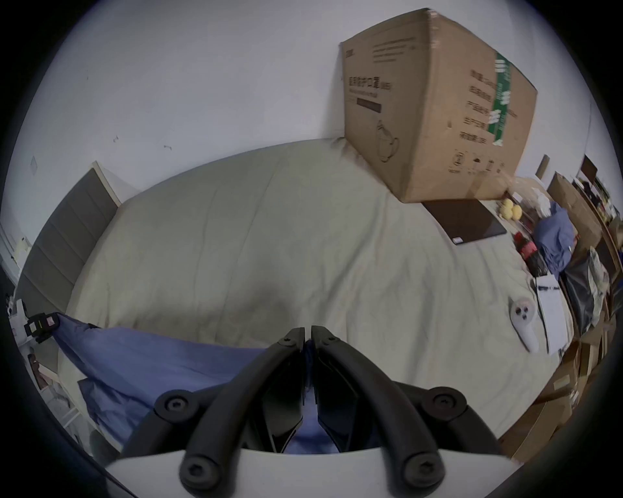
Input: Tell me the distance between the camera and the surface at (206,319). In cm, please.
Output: 26.1cm
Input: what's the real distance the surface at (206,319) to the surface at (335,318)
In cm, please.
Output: 21.1cm
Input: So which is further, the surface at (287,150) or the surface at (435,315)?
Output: The surface at (287,150)
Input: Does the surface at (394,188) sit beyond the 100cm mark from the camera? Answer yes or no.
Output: No
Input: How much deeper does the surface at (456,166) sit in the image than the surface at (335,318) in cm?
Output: 9.0cm
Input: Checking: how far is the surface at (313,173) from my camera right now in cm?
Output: 51.5cm
